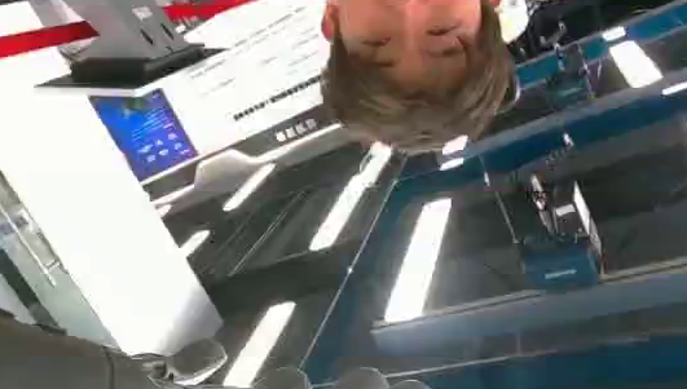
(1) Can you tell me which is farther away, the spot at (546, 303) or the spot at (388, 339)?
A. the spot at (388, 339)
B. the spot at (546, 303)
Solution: A
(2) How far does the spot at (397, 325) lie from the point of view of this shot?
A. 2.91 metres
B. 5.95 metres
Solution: A
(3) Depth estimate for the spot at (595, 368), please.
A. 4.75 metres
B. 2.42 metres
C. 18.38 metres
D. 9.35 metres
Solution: B
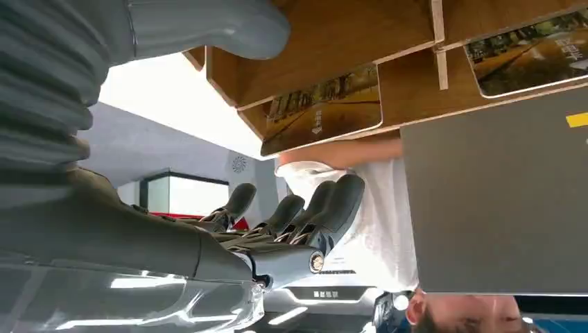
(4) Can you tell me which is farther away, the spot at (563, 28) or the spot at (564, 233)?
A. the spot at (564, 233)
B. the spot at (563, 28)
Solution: A
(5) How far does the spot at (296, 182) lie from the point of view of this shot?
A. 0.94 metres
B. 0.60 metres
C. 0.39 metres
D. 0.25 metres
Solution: B
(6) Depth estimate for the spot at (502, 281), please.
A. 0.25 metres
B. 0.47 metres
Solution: A
